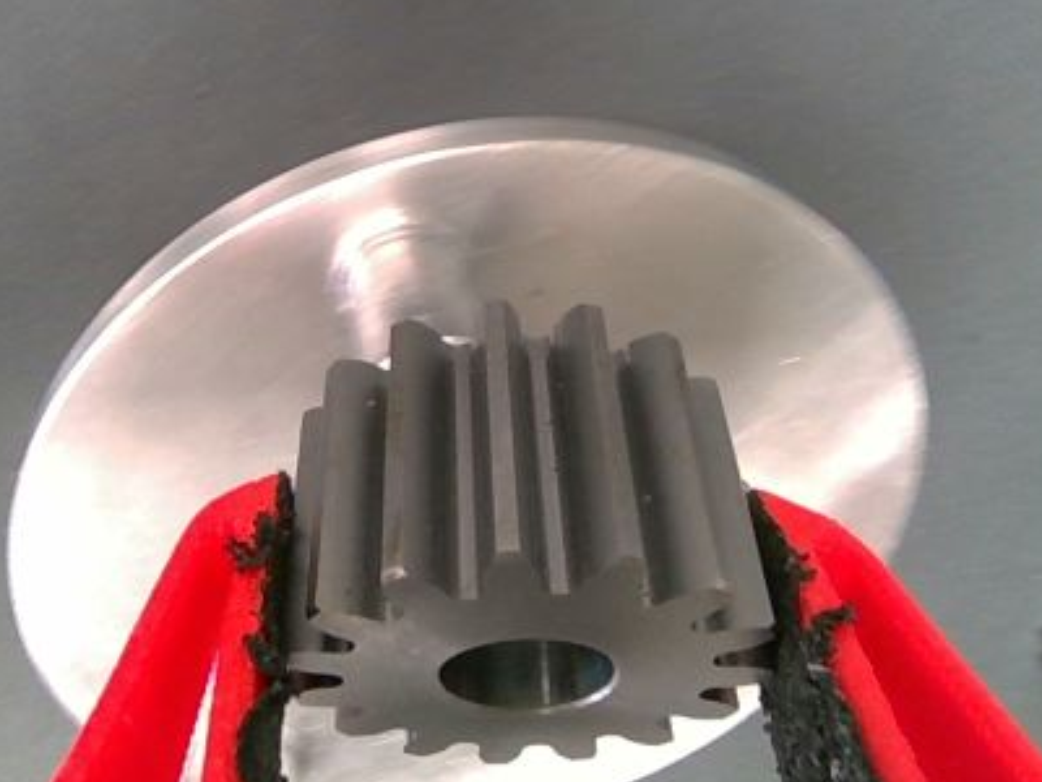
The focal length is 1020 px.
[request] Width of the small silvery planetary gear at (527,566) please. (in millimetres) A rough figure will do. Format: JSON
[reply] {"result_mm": 38}
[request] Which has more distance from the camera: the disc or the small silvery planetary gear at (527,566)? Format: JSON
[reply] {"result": "disc"}
